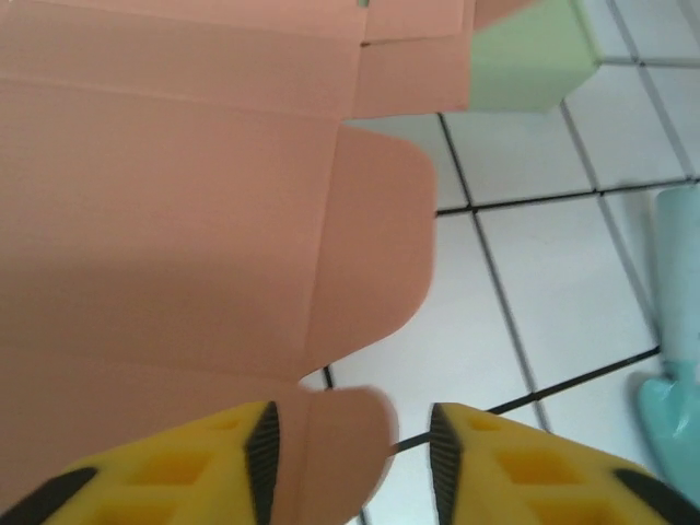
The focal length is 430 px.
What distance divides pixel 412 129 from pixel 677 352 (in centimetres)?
19.1

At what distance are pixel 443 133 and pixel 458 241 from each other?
0.063 meters

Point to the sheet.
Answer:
[165,219]

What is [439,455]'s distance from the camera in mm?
86

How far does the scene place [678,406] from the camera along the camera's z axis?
0.231 meters

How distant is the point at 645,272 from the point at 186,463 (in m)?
0.284

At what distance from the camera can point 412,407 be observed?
0.189 metres

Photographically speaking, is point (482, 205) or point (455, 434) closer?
point (455, 434)

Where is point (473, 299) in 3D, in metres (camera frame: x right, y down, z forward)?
(0.062, 0.017, 0.215)

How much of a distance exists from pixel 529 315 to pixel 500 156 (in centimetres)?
9.3

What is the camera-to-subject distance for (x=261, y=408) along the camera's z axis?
86 mm

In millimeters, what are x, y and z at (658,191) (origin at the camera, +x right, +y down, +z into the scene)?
(210, -49, 290)

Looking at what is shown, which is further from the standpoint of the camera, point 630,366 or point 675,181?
point 675,181

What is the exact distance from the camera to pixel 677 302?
0.798 ft

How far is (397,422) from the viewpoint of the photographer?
0.184 meters

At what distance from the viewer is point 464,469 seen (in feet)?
0.223

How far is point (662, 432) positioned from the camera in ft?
0.729

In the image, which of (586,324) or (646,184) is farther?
(646,184)
